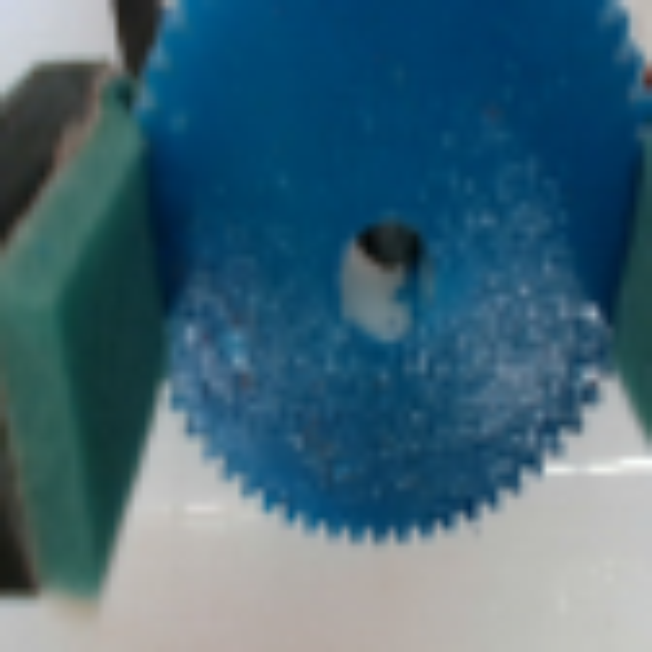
From where this photo was taken, how far away is the surface at (306, 570)? -> About 45.3 centimetres.
How far would I have to move to get from the surface at (306, 570) to the surface at (477, 586) in a straight line? -> About 13.9 centimetres.
What's the camera's distance to the surface at (477, 586)? -> About 44.4 centimetres.
Depth to the surface at (586, 578), please. -> About 44.4 centimetres.
